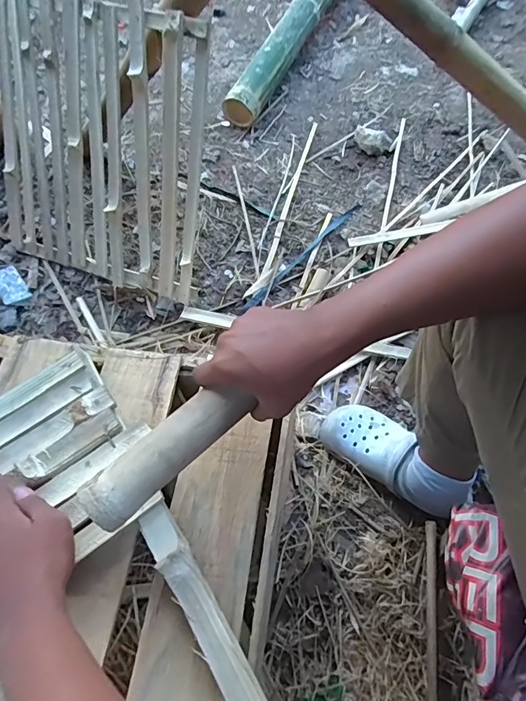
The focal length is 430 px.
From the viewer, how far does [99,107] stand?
797 mm

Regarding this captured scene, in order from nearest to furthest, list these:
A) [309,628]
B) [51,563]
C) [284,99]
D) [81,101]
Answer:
1. [51,563]
2. [309,628]
3. [81,101]
4. [284,99]

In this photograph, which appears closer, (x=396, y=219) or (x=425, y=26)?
(x=425, y=26)

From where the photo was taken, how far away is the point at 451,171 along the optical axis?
1.043 meters

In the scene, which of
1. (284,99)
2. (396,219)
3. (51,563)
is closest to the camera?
(51,563)

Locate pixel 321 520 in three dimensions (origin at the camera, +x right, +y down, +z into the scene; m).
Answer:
(0.103, 0.295, 0.748)

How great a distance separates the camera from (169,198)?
0.847 metres

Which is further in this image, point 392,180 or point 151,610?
point 392,180

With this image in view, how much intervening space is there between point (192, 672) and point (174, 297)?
0.683m

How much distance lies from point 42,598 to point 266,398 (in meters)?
0.231

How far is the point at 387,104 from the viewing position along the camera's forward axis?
111.7 centimetres

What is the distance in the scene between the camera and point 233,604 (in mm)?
411

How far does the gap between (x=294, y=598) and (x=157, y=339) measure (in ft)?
1.798

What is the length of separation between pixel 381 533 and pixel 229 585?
394 millimetres

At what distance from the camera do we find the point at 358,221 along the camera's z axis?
1.010 m

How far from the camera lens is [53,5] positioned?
766mm

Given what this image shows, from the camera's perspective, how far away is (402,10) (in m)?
0.538

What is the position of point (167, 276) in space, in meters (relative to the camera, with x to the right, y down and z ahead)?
(-0.201, -0.156, 0.923)

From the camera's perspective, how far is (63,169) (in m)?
0.903

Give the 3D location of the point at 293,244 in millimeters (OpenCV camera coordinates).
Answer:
(72, -245, 995)

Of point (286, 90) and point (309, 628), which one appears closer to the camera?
point (309, 628)

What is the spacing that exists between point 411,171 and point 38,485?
1023 millimetres

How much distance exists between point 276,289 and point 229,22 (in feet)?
3.245
